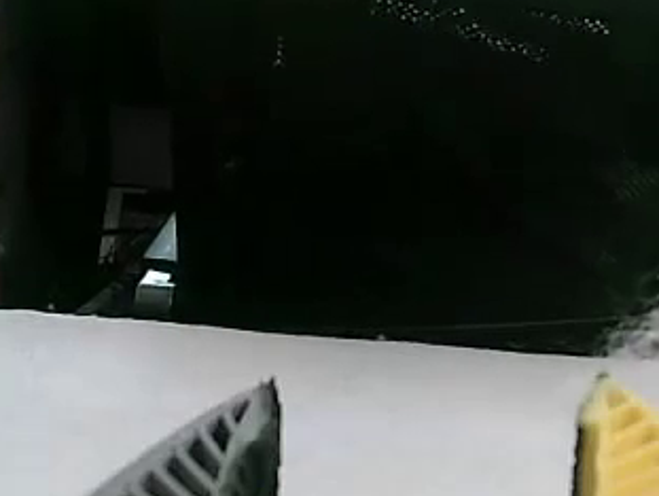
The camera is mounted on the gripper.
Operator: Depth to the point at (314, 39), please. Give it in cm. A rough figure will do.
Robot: 52 cm
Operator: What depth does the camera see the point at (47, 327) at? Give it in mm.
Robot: 448 mm
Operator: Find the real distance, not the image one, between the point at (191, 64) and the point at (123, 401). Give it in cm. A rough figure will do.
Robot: 24 cm
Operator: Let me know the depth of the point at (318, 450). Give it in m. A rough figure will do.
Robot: 0.39 m
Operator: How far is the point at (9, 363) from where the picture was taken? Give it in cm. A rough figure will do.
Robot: 42 cm
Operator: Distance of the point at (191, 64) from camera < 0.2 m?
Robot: Nope
